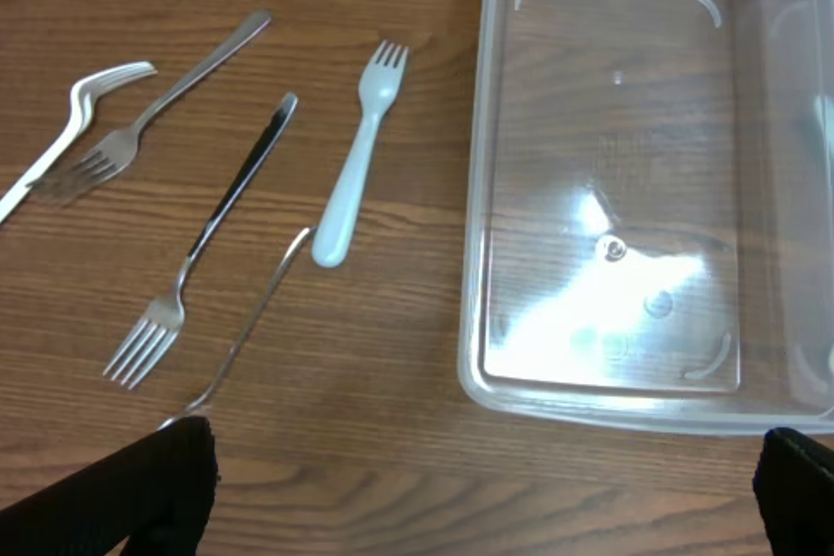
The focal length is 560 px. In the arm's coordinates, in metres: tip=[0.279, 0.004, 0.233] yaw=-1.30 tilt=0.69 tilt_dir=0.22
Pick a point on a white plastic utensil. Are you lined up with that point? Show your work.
White plastic utensil: at (43, 162)
Spot straight below the gripper: (468, 400)
Gap right in the image ≈ -0.272 m
Gap up in the image ≈ 0.142 m
Image right, in the arm's axes = (cos(yaw), sin(yaw)) = (cos(-1.30), sin(-1.30)) = (0.267, -0.964)
Image up, in the arm's axes = (-sin(yaw), cos(yaw)) = (0.964, 0.267)
Move = gap right × image right + gap up × image up = -0.272 × (0.267, -0.964) + 0.142 × (0.964, 0.267) = (0.064, 0.300) m
Target = tip + move = (0.279, 0.004) + (0.064, 0.300) = (0.343, 0.304) m
Length of the move = √(0.064² + 0.300²) = 0.307 m
Lined up (within 0.02 m)? 0.307 ≥ 0.02, so no
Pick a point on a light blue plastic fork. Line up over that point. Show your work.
Light blue plastic fork: at (359, 151)
Spot straight below the gripper: (468, 400)
Gap right in the image ≈ -0.073 m
Gap up in the image ≈ 0.154 m
Image right, in the arm's axes = (cos(yaw), sin(yaw)) = (cos(-1.30), sin(-1.30)) = (0.267, -0.964)
Image up, in the arm's axes = (-sin(yaw), cos(yaw)) = (0.964, 0.267)
Move = gap right × image right + gap up × image up = -0.073 × (0.267, -0.964) + 0.154 × (0.964, 0.267) = (0.129, 0.111) m
Target = tip + move = (0.279, 0.004) + (0.129, 0.111) = (0.408, 0.115) m
Length of the move = √(0.129² + 0.111²) = 0.170 m
Lined up to begin with (within 0.02 m)? 0.170 ≥ 0.02, so no
